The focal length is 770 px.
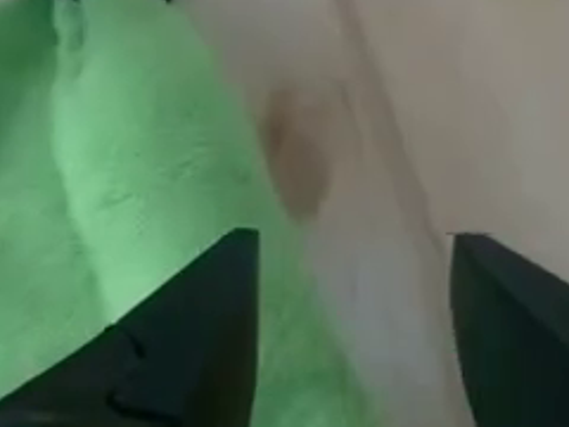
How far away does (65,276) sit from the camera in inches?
7.89

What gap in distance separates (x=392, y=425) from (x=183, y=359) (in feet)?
0.382

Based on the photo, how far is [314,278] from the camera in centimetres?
19.2

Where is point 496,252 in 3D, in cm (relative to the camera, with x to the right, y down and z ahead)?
(2.7, 0.5, 9.8)

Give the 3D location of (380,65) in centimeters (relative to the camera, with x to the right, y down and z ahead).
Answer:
(2.8, -4.3, 21.7)

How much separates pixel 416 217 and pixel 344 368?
0.043 m

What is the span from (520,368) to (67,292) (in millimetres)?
140

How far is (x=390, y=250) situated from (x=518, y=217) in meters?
0.033

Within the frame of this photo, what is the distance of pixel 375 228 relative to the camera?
19.7 centimetres

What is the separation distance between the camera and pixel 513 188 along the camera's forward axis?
0.196 metres

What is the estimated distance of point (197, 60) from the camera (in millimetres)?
216

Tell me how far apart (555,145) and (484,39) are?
0.129 feet

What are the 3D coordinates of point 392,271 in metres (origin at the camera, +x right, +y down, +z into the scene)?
(0.027, 0.014, 0.191)

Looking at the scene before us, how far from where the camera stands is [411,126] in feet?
0.681

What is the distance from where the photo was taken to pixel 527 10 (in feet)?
0.716

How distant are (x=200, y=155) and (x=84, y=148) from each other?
1.32 inches

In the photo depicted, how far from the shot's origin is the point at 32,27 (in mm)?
235

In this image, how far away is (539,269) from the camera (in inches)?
3.64
